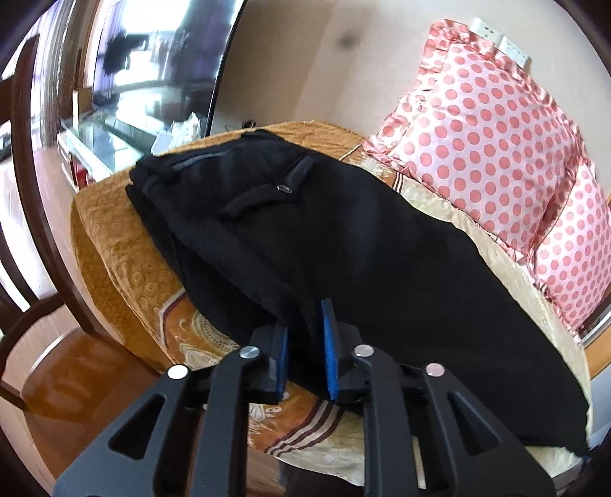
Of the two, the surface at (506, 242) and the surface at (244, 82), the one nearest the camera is the surface at (506, 242).
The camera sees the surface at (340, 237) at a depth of 7.1 in.
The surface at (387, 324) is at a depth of 5.7 in.
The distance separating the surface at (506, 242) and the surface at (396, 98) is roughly 17.6 in.
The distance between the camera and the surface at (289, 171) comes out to 8.3 in.
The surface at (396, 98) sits 18.9 in from the camera.
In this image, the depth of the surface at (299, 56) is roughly 20.3 in.
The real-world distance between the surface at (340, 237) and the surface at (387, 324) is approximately 2.9 in.
